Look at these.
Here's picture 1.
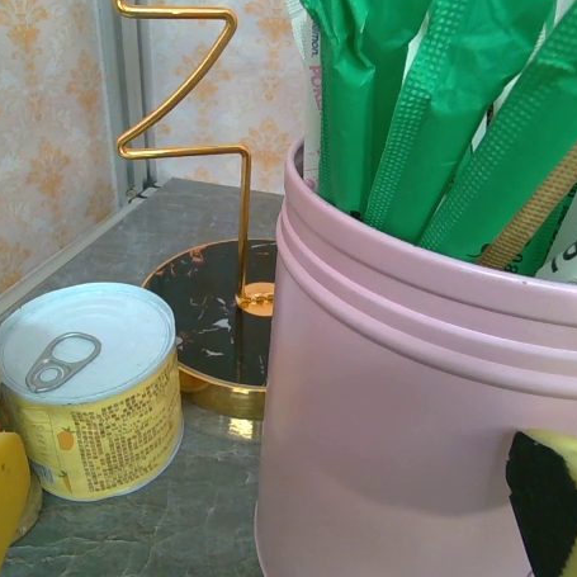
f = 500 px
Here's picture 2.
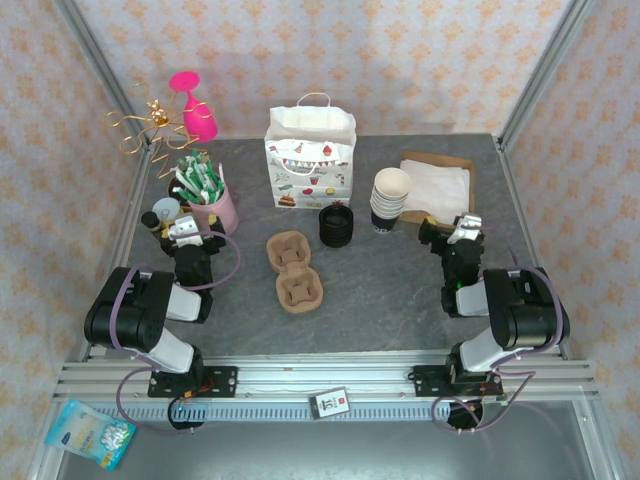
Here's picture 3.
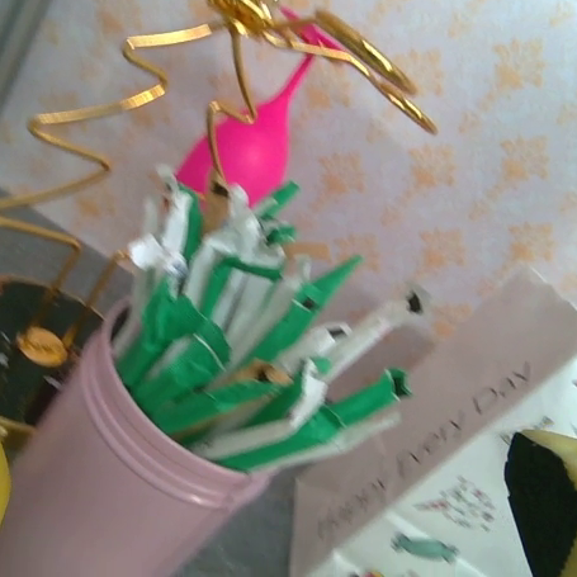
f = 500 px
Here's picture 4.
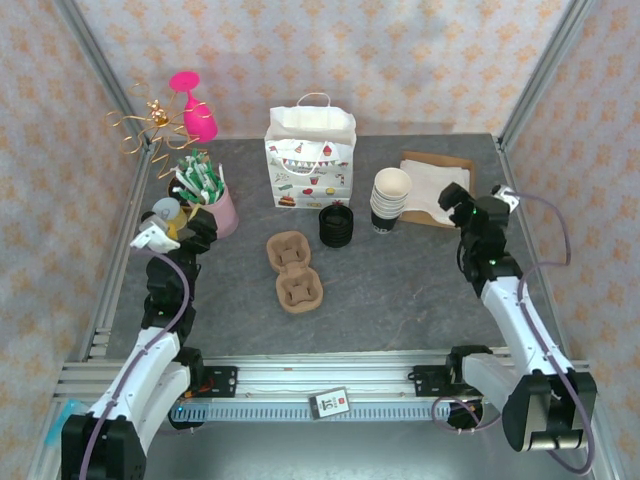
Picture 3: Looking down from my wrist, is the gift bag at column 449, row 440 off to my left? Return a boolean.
false
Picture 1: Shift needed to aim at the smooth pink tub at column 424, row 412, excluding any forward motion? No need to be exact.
3 cm to the right, 0 cm up
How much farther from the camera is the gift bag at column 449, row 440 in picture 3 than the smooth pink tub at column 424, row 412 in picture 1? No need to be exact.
20 cm
